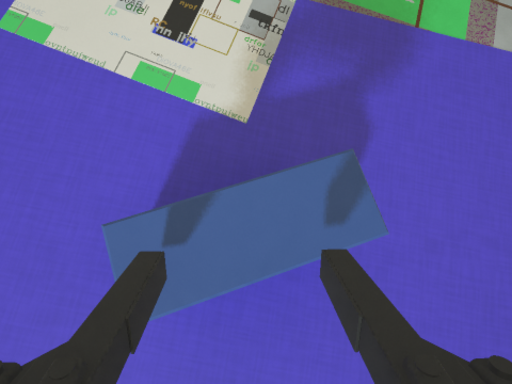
What offset, measured in the gripper's frame, separates the fingertips from the block?
0.3 cm to the right, 0.5 cm up, 2.3 cm forward
Distance and direction, both horizontal and vertical, from the gripper's aim to the surface at (x=312, y=236)?
3.3 cm to the right, 0.1 cm up
Seen from my wrist camera, is the surface at (x=89, y=165) above or below my line, and how far?
1.9 cm up
